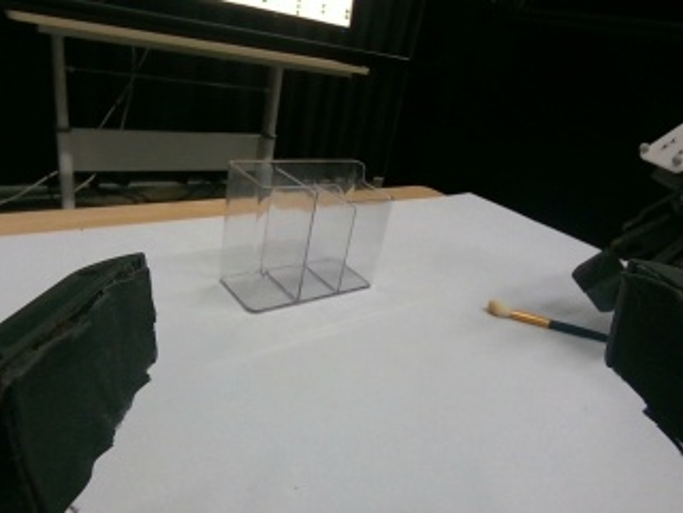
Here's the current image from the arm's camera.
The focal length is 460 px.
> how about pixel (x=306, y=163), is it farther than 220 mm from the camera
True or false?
true
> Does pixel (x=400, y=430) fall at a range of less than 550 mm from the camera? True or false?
true
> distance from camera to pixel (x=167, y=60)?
It's roughly 1888 mm from the lens.
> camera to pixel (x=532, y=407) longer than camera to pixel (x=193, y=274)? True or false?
false
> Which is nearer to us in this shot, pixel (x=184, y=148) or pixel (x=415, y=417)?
Pixel (x=415, y=417).
